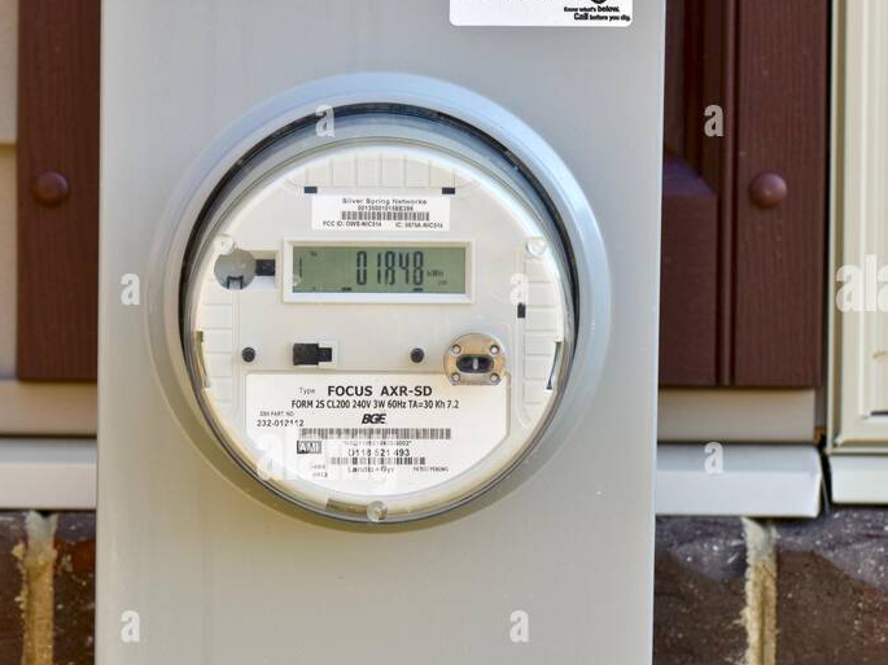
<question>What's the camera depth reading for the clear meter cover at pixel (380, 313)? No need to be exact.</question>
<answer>The picture puts the clear meter cover at pixel (380, 313) at a depth of 94cm.</answer>
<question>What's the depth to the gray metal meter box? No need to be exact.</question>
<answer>The picture puts the gray metal meter box at a depth of 97cm.</answer>
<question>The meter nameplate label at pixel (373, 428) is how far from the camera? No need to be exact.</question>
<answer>The picture puts the meter nameplate label at pixel (373, 428) at a depth of 94cm.</answer>
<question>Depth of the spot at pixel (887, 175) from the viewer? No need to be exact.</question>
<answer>From the lens, the spot at pixel (887, 175) is about 112cm away.</answer>
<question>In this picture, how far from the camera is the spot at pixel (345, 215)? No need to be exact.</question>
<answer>The z-distance from the camera to the spot at pixel (345, 215) is 94cm.</answer>
